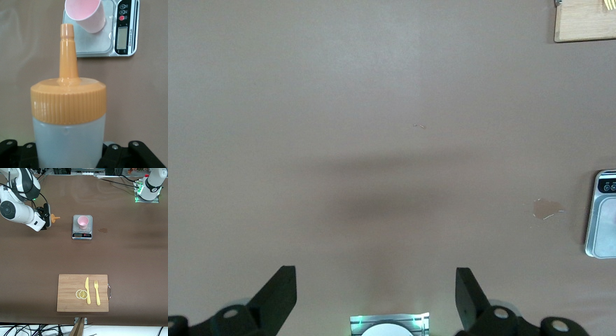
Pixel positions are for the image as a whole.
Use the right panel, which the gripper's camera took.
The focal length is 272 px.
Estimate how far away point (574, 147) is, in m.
0.558
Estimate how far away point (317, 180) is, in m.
0.569
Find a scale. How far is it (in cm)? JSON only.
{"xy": [605, 224], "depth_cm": 56.7}
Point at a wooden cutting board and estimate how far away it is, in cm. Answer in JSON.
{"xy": [586, 21], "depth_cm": 49.1}
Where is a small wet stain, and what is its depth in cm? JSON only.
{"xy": [546, 207], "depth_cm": 59.4}
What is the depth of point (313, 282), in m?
0.636
